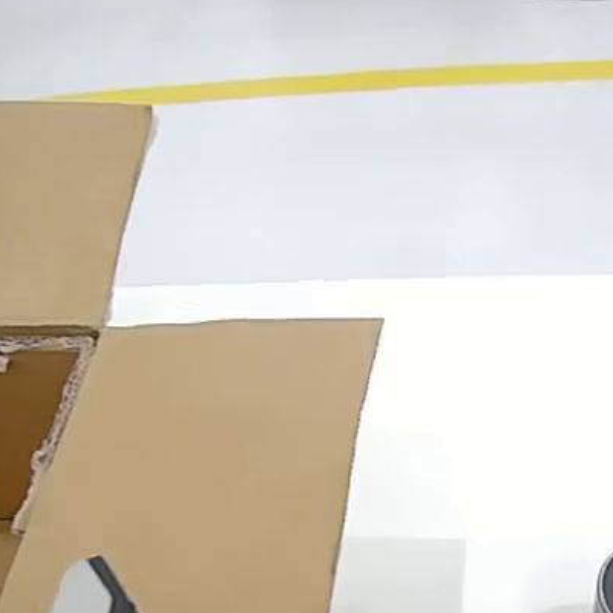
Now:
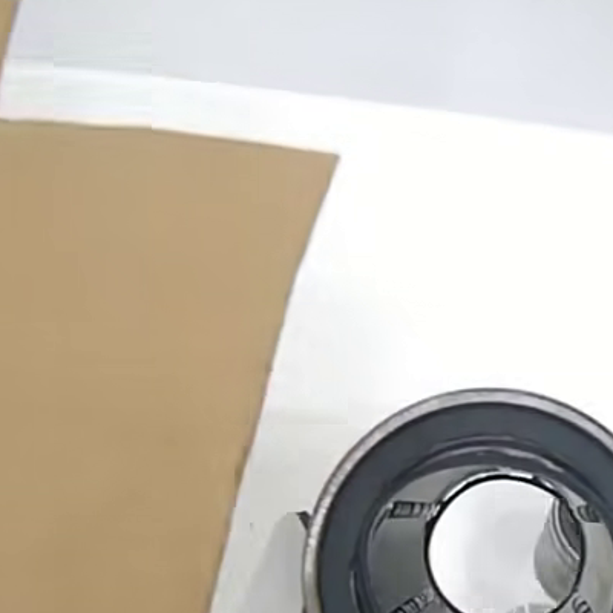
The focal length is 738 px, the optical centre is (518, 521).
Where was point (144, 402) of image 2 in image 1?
[250, 526]
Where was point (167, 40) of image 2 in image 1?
[207, 255]
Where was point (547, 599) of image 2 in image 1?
out of view
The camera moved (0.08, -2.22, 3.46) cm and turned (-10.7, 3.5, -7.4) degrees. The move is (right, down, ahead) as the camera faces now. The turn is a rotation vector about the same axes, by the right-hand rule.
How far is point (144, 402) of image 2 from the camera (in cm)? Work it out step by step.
Match in image 1: (250, 526)
Lens distortion: small
Corrected for the turn = (250, 526) rotated by (10.7, -3.5, 7.4) degrees = (202, 346)
Shift in x = 202 - 144 = 58 px
Pixels from centre = 202 - 518 = -316 px
Depth = (focal length * move right - pixels from centre * move ahead) / shift = (738 * 0.08 - (-316) * 3.46) / 58 = (59.04 - (-1093.36)) / 58 = 1152.4 / 58 = 19.9 cm
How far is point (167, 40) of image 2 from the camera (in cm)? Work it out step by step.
Match in image 1: (207, 255)
Lens distortion: too large to triangulate
Estimated depth ≈ 130.5 cm
